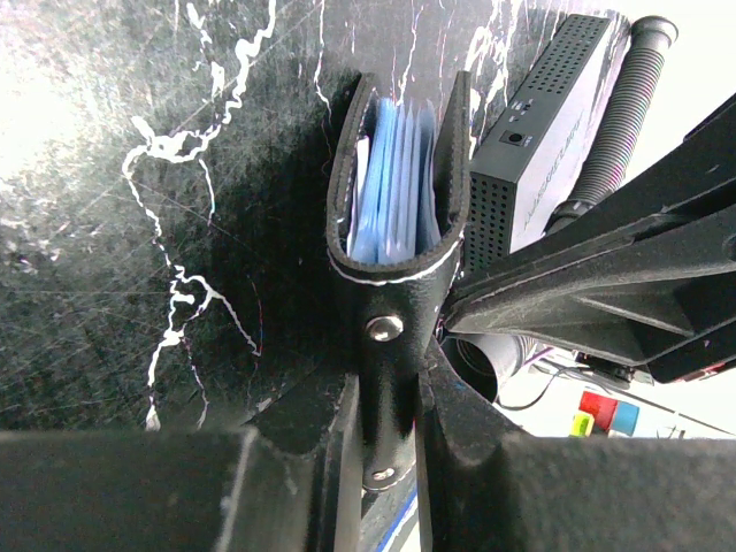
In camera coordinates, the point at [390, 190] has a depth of 11 cm.
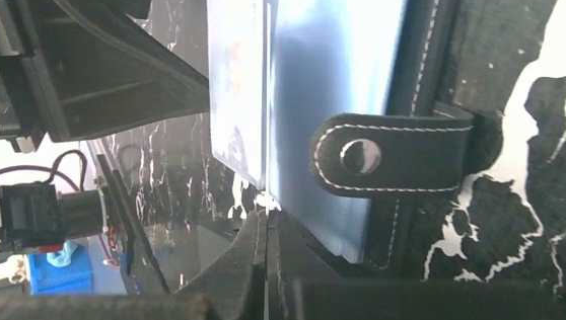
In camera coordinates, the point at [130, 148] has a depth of 47 cm.
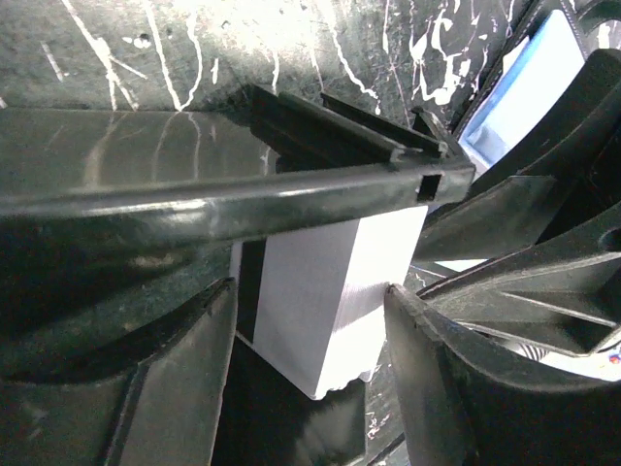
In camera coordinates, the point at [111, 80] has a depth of 12 cm.
